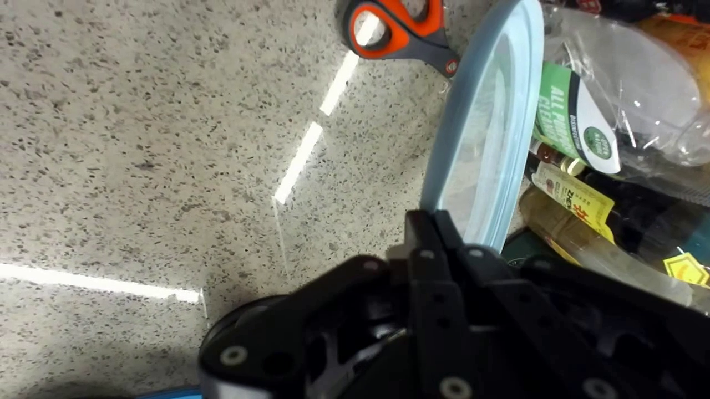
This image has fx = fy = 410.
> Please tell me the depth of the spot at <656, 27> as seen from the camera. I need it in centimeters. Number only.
26.3
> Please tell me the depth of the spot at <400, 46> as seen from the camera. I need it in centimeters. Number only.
30.9
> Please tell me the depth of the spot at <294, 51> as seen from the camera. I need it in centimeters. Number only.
29.8
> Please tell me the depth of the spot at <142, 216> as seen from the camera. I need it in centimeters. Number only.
32.5
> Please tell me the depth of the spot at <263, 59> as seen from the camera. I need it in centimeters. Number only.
29.4
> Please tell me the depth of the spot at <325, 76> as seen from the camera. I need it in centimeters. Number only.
31.5
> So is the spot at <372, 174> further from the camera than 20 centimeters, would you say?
Yes
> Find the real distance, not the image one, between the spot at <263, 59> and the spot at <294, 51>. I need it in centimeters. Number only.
2.3
